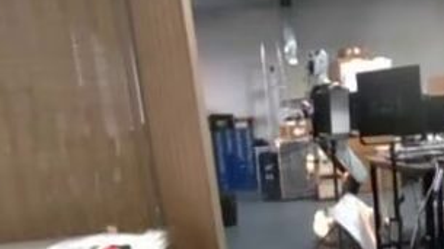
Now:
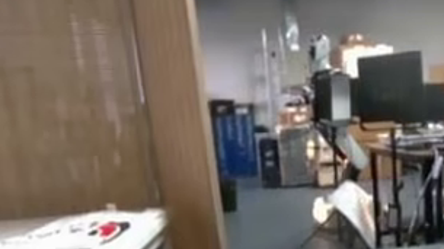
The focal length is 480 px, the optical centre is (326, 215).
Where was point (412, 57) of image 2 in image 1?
[410, 71]
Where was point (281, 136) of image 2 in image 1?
[281, 149]
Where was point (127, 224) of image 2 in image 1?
[128, 247]
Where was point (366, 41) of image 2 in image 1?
[363, 54]
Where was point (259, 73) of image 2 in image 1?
[258, 87]
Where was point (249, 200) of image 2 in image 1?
[250, 214]
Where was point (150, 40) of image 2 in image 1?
[150, 60]
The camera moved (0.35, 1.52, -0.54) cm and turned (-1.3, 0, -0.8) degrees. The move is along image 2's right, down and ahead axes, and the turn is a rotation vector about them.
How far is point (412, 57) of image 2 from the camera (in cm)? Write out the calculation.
Match in image 1: (410, 71)
Lens distortion: small
Without the rotation = (410, 71) rotated by (1.3, 0, 0.8) degrees = (413, 60)
Disparity in y = 60 - 57 = 3 px, too small to triangulate
Depth: about 222.5 cm
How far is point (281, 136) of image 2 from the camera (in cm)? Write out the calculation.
Match in image 1: (281, 149)
Lens distortion: small
Without the rotation = (281, 149) rotated by (1.3, 0, 0.8) degrees = (282, 137)
Disparity in x = 282 - 281 = 1 px, too small to triangulate
Depth: about 646.3 cm
